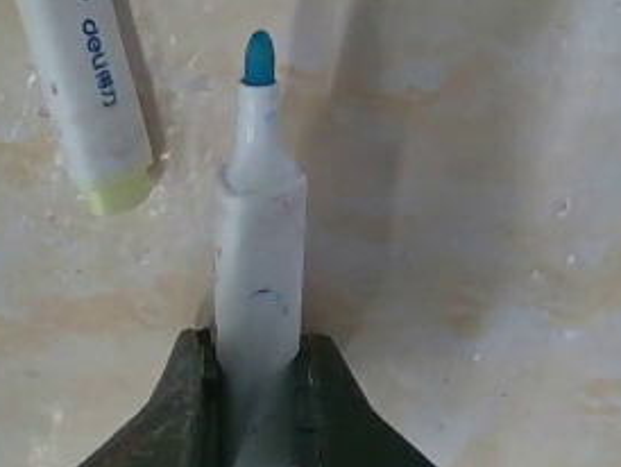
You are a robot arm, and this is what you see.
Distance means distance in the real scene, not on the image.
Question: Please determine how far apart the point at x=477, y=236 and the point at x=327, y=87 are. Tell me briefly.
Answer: Straight line: 33 mm.

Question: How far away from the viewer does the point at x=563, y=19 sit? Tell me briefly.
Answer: About 124 mm from the camera.

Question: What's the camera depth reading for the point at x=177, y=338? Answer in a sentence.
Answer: The depth is 142 mm.

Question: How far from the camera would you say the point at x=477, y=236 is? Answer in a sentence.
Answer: The camera is 140 mm from the point at x=477, y=236.

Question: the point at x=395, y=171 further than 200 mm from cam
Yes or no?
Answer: No

